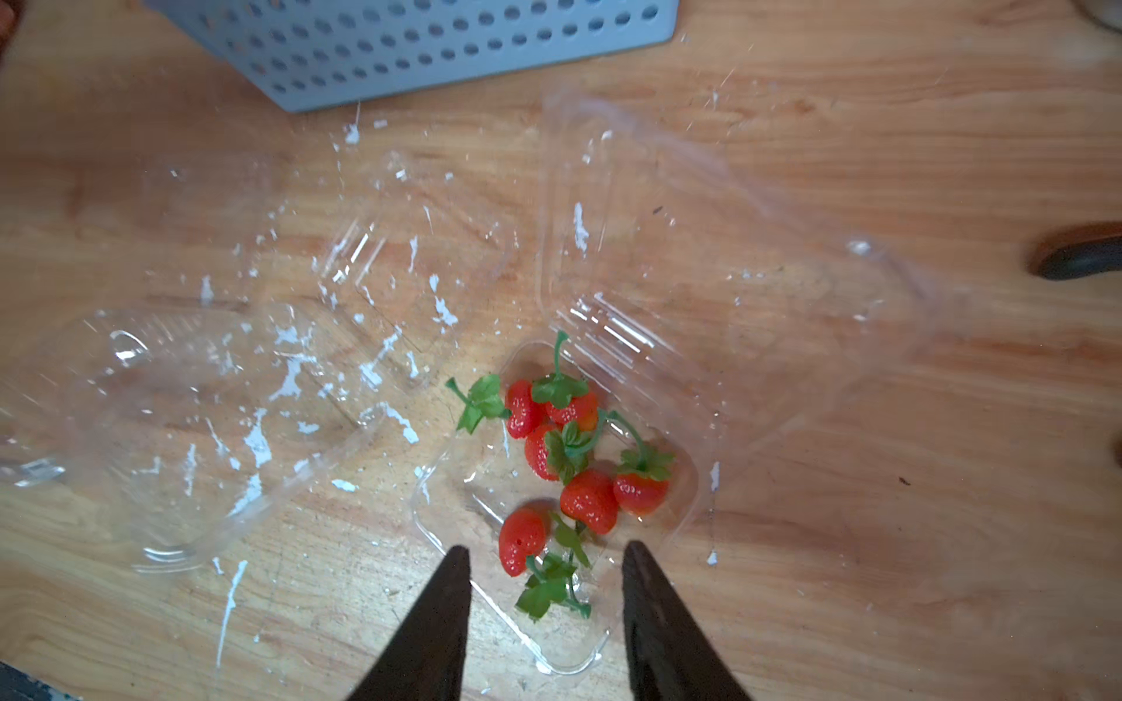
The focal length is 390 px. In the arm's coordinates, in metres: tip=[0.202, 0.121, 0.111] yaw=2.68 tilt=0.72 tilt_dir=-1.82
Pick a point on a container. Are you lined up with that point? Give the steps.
Container: at (726, 308)
Where the gripper would land if it went straight down: (588, 511)
Offset right in the image ≈ 0.070 m
Offset up in the image ≈ 0.092 m
Image right, in the arm's axes = (cos(yaw), sin(yaw)) = (cos(2.68), sin(2.68)) = (-0.895, 0.445)
Image up, in the arm's axes = (-sin(yaw), cos(yaw)) = (-0.445, -0.895)
Move = offset right × image right + offset up × image up = 0.070 × (-0.895, 0.445) + 0.092 × (-0.445, -0.895) = (-0.104, -0.051) m
Goal = tip + move = (0.202, 0.121) + (-0.104, -0.051) = (0.098, 0.070) m
Length of the move = √((-0.104)² + (-0.051)²) = 0.116 m
Lined up (within 0.02 m)? 0.116 ≥ 0.02, so no
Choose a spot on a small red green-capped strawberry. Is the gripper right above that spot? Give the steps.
Small red green-capped strawberry: at (527, 412)
Where the gripper would land if it went straight down: (588, 511)
Offset right in the image ≈ -0.029 m
Offset up in the image ≈ 0.042 m
Image right, in the arm's axes = (cos(yaw), sin(yaw)) = (cos(2.68), sin(2.68)) = (-0.895, 0.445)
Image up, in the arm's axes = (-sin(yaw), cos(yaw)) = (-0.445, -0.895)
Move = offset right × image right + offset up × image up = -0.029 × (-0.895, 0.445) + 0.042 × (-0.445, -0.895) = (0.007, -0.050) m
Goal = tip + move = (0.202, 0.121) + (0.007, -0.050) = (0.209, 0.071) m
Length of the move = √(0.007² + (-0.050)²) = 0.050 m
Lined up (within 0.02 m)? 0.050 ≥ 0.02, so no
